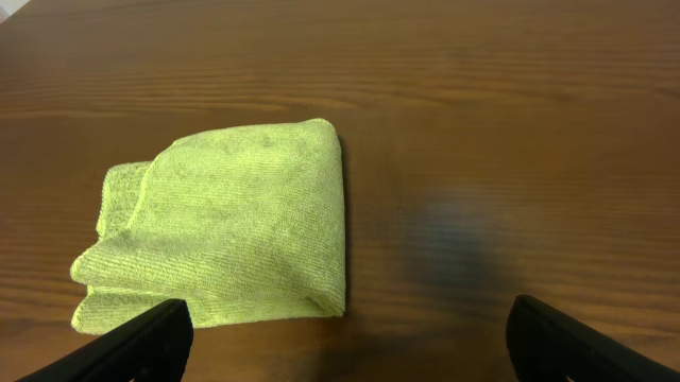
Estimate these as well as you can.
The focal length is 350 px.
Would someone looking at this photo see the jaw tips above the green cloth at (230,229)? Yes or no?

No.

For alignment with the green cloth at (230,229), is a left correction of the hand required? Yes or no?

Yes.

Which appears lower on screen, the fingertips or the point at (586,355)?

The point at (586,355) is lower in the photo.

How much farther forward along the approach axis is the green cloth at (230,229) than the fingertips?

3.5 in more.

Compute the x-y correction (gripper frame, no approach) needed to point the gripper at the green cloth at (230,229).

Go 2.4 in to the left and 1.1 in down.

